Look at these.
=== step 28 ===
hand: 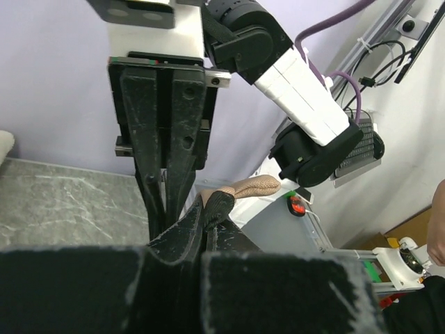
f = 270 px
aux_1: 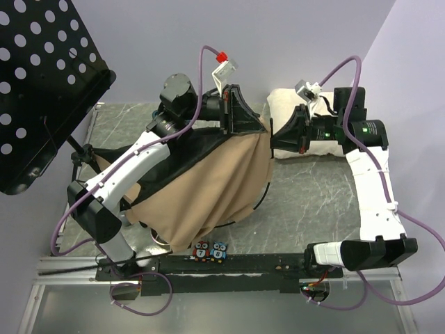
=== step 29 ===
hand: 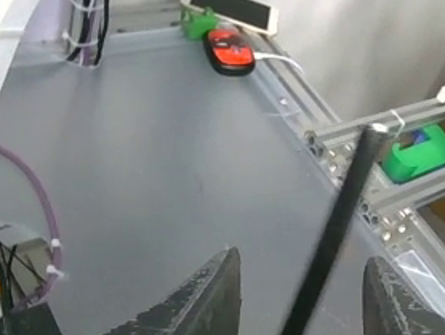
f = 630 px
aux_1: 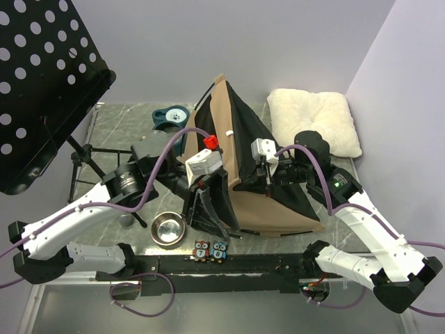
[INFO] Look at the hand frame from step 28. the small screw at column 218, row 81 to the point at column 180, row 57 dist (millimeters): 31
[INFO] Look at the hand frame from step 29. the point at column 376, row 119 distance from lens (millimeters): 875
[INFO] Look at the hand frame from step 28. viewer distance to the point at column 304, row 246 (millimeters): 883
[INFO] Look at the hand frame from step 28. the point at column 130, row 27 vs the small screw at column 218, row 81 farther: small screw at column 218, row 81
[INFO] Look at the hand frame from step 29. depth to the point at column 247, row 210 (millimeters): 731
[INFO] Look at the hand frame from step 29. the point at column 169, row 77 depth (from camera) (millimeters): 846
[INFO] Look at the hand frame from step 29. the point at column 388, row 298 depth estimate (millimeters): 106
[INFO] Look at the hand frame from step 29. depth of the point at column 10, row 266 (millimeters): 611
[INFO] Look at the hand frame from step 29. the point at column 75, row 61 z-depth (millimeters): 817
